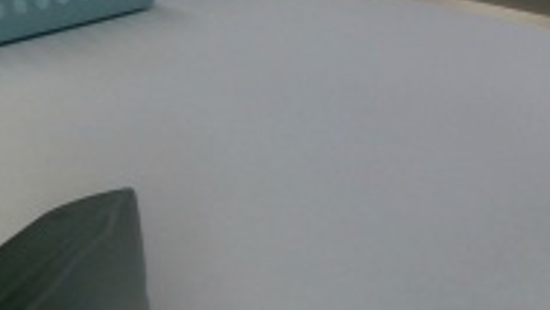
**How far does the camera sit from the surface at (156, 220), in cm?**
Around 26 cm.

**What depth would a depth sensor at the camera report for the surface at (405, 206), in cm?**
The surface at (405, 206) sits about 26 cm away.

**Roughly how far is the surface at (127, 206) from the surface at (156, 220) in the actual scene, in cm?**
About 18 cm, straight-line.

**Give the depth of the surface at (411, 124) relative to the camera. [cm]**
I'd estimate 32 cm.

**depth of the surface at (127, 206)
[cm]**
9 cm.

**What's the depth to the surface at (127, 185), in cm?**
Depth: 29 cm.

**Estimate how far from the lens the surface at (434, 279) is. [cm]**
It's 22 cm away.

